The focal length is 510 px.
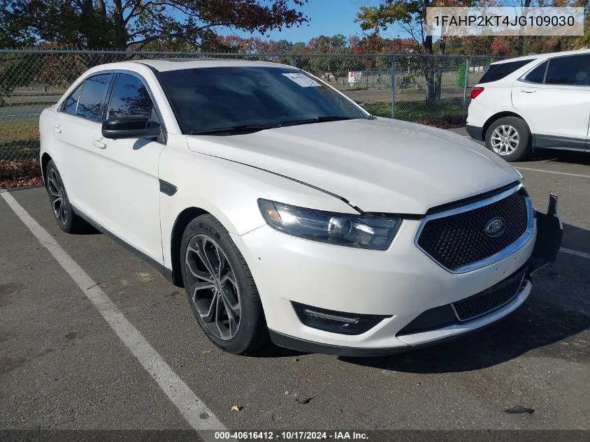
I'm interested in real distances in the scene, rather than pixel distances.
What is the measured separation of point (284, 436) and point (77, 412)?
1.05 m

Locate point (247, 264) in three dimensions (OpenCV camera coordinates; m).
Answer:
(-0.24, 0.22, 2.61)

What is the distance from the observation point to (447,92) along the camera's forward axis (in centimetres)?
1628

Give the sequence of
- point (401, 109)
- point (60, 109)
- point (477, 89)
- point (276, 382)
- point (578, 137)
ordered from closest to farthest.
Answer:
point (276, 382)
point (60, 109)
point (578, 137)
point (477, 89)
point (401, 109)

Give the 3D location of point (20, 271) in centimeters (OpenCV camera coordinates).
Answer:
(-238, 44, 444)

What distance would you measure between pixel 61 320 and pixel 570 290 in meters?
3.65

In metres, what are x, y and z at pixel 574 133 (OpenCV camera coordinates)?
(4.23, -1.32, 7.73)

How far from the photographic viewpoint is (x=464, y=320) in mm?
2600

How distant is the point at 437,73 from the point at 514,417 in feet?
48.2

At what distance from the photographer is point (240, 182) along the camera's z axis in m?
2.70

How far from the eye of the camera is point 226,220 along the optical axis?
8.82 feet

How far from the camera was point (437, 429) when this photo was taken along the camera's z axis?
2383 millimetres

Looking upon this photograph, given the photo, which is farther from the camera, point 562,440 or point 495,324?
point 495,324

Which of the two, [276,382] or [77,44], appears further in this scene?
[77,44]

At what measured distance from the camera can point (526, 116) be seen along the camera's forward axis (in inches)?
328

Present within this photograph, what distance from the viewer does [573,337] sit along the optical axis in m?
3.13

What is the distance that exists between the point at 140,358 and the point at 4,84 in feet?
26.7

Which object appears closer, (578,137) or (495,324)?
(495,324)

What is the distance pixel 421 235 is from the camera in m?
2.40

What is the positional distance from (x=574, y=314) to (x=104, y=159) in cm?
357

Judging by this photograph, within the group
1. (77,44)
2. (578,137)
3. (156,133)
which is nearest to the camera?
(156,133)

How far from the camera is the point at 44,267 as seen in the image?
455 cm

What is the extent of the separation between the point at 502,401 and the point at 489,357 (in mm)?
396
